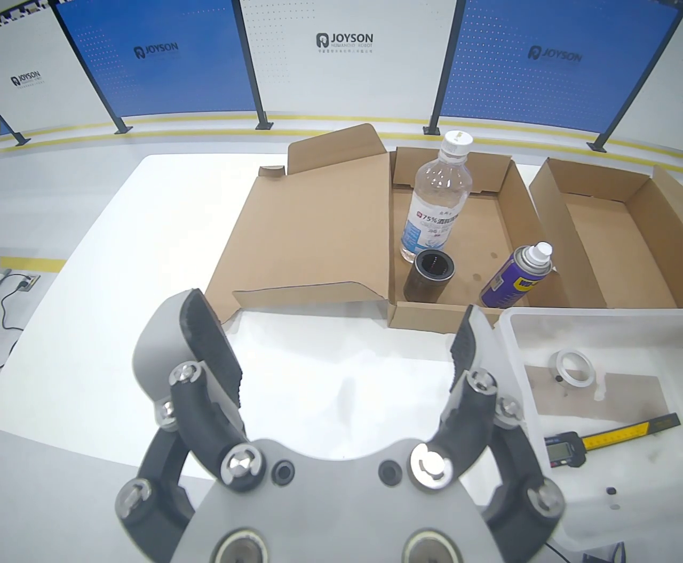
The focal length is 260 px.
distance camera the spot at (x=563, y=250)
I need it in centimetres. Round it. Answer in a sentence.

The z-distance from the camera to the spot at (x=563, y=250) is 37 cm.

distance camera the spot at (x=222, y=311)
I need it in centimetres. Round it. Answer in a sentence.

The z-distance from the camera to the spot at (x=222, y=311) is 35 cm.

distance camera the spot at (x=427, y=329)
I need it in centimetres. Round it. Answer in a sentence.

The z-distance from the camera to the spot at (x=427, y=329) is 34 cm.

distance camera the spot at (x=94, y=456)
I need it in centimetres. Round it. Answer in a sentence.

The z-distance from the camera to the spot at (x=94, y=456) is 28 cm.

distance camera the spot at (x=358, y=122)
I need it in centimetres. Round it. Answer in a sentence.

The z-distance from the camera to the spot at (x=358, y=122) is 219 cm.

distance camera the spot at (x=207, y=163)
I need it in centimetres. Round it. Answer in a sentence.

The z-distance from the camera to the spot at (x=207, y=163) is 56 cm.

Estimate depth: the spot at (x=118, y=469). I need it in centimetres. Round it. Answer in a sentence.

The range from the camera to the spot at (x=118, y=469) is 27 cm.

